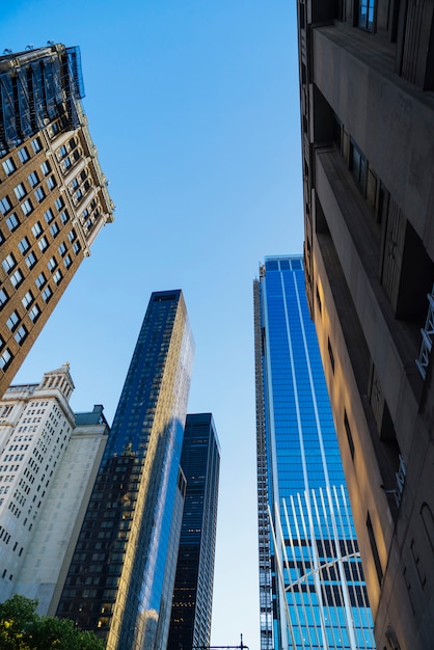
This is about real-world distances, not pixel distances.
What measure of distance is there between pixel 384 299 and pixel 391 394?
3989mm

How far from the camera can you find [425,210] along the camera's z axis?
13.1m

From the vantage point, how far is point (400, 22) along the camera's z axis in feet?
51.0

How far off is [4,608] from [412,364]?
4700 centimetres

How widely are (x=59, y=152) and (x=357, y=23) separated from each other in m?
39.8

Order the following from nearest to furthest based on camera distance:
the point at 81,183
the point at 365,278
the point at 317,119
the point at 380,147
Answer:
the point at 380,147
the point at 365,278
the point at 317,119
the point at 81,183

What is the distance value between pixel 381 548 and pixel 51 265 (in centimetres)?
4277

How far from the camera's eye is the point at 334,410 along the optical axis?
35.7m

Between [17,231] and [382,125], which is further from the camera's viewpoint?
[17,231]

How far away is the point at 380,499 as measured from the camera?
21.2 metres

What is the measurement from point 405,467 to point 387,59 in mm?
15758

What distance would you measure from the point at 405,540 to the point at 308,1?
1181 inches

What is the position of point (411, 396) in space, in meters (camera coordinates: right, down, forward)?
(6.57, 2.40, 15.37)

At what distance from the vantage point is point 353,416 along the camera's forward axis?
87.1 feet

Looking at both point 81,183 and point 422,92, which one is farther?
point 81,183

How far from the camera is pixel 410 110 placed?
537 inches

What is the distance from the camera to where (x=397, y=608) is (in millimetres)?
19109

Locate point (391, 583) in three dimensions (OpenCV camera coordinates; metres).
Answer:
(7.53, 11.10, 19.58)

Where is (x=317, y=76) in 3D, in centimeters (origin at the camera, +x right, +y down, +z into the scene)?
(605, -1503, 2750)

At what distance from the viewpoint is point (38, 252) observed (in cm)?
4800

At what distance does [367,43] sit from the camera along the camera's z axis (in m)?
20.7

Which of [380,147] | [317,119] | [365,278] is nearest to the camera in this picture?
[380,147]

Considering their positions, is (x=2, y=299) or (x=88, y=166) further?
(x=88, y=166)
